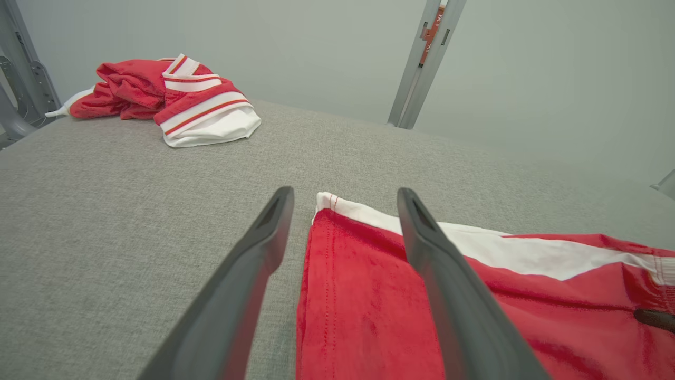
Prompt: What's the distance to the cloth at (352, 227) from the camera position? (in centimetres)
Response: 20.8 centimetres.

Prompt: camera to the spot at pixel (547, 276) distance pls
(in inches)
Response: 8.0 inches.

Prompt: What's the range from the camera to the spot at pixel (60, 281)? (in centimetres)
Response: 15.3 centimetres.

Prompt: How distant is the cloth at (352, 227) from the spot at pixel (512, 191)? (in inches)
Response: 9.4 inches.

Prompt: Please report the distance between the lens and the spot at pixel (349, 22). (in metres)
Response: 0.600 metres.

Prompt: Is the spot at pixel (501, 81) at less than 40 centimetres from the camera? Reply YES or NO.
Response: NO.

